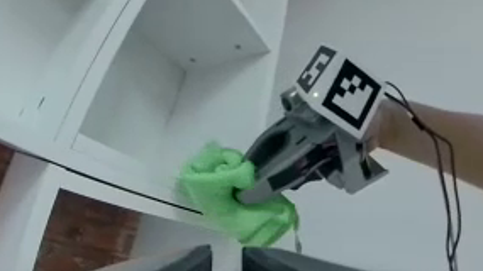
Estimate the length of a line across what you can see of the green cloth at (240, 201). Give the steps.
Physical size ≈ 13.0 cm
Edges: (194, 155), (278, 239)
Apparent size = sqrt((278 - 194)^2 + (239 - 155)^2) = 119 px
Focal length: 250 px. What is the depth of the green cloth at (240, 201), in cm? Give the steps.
Depth = focal length * physical size / apparent size = 250 * 13.0 / 119 = 27.3 cm
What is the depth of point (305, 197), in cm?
68.3
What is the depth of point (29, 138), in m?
0.17
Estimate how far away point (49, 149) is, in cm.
18.6
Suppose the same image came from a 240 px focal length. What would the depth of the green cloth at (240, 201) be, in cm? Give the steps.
Depth = focal length * physical size / apparent size = 240 * 13.0 / 119 = 26.2 cm
